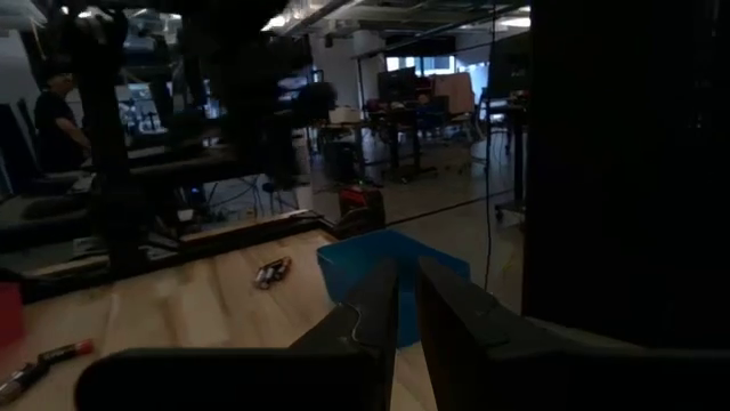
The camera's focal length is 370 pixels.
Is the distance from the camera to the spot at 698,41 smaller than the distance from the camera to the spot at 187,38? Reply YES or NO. NO.
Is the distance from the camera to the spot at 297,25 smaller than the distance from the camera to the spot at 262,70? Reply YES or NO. NO.
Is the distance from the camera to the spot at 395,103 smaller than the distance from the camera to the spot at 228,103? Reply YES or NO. NO.
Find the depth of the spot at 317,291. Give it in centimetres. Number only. 53.6
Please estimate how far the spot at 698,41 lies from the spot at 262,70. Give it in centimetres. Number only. 127.8
